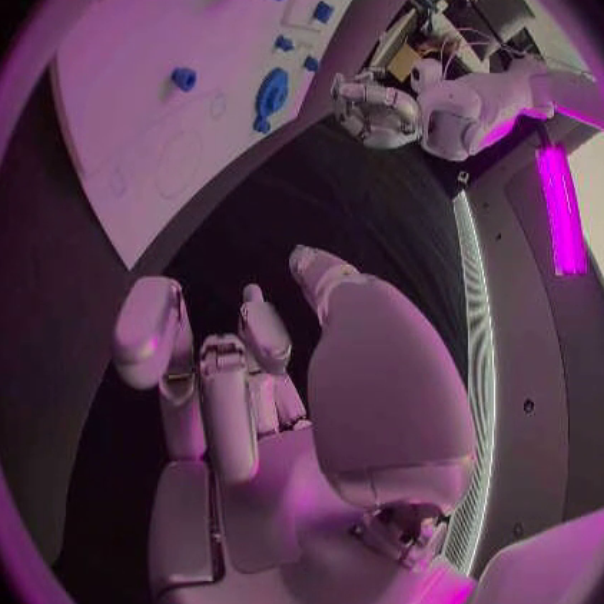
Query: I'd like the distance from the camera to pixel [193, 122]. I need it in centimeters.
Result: Approximately 14 centimeters
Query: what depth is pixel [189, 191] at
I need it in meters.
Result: Approximately 0.20 meters
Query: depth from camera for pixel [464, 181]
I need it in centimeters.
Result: Approximately 206 centimeters
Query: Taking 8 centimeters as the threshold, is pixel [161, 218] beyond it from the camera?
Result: Yes
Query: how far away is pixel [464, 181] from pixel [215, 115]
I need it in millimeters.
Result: Approximately 3399 millimeters
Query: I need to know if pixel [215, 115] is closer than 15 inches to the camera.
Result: Yes
